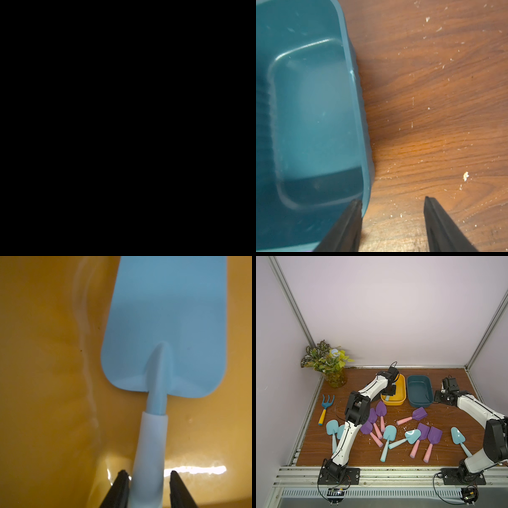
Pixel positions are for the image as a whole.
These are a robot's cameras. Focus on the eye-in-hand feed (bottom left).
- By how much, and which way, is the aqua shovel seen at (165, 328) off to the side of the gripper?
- 1.2 cm to the right.
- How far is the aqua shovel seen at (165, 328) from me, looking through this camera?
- 8.8 cm.
